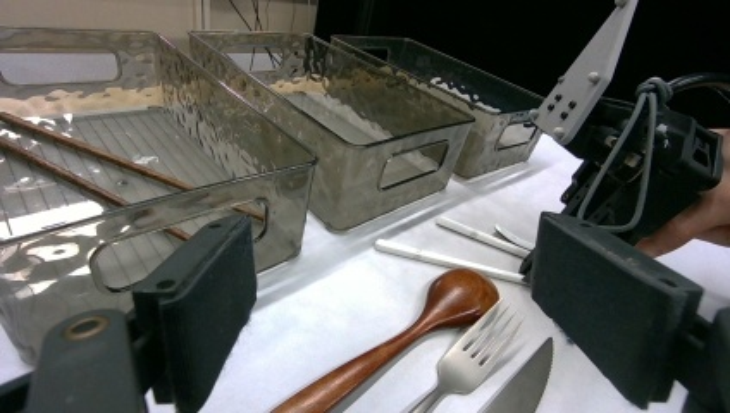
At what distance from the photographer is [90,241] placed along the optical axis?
148 mm

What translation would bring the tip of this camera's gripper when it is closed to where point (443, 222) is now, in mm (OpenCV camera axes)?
(60, 8, 214)

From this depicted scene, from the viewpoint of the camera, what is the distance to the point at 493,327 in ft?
0.79

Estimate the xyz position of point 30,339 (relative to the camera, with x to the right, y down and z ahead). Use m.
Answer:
(-0.140, 0.056, 0.155)

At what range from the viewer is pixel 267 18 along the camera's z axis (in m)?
1.07

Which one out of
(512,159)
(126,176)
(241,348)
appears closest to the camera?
(241,348)

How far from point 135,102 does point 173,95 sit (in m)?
0.05

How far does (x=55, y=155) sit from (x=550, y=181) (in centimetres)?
49.0

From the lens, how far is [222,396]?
17.3cm

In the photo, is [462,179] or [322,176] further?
[462,179]

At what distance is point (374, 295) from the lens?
0.801 ft

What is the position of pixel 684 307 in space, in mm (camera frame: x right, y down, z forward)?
(53, 17, 61)

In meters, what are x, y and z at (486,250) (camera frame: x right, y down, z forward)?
(0.102, 0.037, 0.309)

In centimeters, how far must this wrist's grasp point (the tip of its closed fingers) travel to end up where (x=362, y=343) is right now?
12.4

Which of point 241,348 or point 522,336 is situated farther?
point 522,336

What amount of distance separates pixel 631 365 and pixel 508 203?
0.33 m

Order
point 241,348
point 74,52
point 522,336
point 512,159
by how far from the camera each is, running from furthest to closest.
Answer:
point 512,159, point 74,52, point 522,336, point 241,348

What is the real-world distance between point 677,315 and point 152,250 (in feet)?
0.82

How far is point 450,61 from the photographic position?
1.774 feet

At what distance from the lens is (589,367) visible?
0.23m

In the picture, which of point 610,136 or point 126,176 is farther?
point 126,176

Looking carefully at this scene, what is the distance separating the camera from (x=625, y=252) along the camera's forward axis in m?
0.07

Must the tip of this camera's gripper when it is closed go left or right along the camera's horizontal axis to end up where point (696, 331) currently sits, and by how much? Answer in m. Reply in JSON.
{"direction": "right", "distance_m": 0.046}

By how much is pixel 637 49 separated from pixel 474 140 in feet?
1.82

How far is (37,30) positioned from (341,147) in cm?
27.4

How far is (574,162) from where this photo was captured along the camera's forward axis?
51.2 centimetres

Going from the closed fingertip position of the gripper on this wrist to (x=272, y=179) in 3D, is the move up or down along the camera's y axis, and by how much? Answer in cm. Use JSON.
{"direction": "up", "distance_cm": 2.0}
